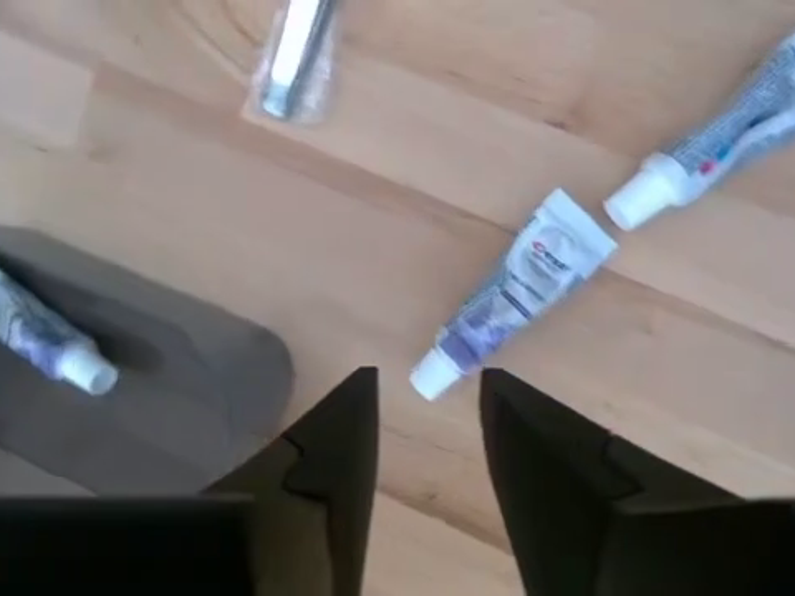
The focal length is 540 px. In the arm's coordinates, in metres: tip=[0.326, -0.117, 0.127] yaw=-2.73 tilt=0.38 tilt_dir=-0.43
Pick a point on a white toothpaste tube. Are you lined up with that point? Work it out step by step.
White toothpaste tube: at (515, 290)
Where the gripper would land: (481, 332)
Error right in the image: about 0.014 m
Error up in the image: about 0.017 m
Image right, in the arm's axes = (cos(yaw), sin(yaw)) = (cos(-2.73), sin(-2.73)) = (-0.916, -0.400)
Image up, in the arm's axes = (-sin(yaw), cos(yaw)) = (0.400, -0.916)
Move = error right * image right + error up * image up = 0.014 * (-0.916, -0.400) + 0.017 * (0.400, -0.916) = (-0.006, -0.021) m
Target = tip + move = (0.326, -0.117) + (-0.006, -0.021) = (0.320, -0.138) m
Length of the move = sqrt((-0.006)^2 + (-0.021)^2) = 0.022 m
Lined up (within 0.02 m)? 0.022 >= 0.02, so no
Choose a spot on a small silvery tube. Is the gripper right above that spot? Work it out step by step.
Small silvery tube: at (297, 48)
Where the gripper would land: (481, 332)
Error right in the image: about -0.080 m
Error up in the image: about 0.121 m
Image right, in the arm's axes = (cos(yaw), sin(yaw)) = (cos(-2.73), sin(-2.73)) = (-0.916, -0.400)
Image up, in the arm's axes = (-sin(yaw), cos(yaw)) = (0.400, -0.916)
Move = error right * image right + error up * image up = -0.080 * (-0.916, -0.400) + 0.121 * (0.400, -0.916) = (0.122, -0.079) m
Target = tip + move = (0.326, -0.117) + (0.122, -0.079) = (0.448, -0.196) m
Length of the move = sqrt(0.122^2 + (-0.079)^2) = 0.145 m
Lined up (within 0.02 m)? 0.145 >= 0.02, so no
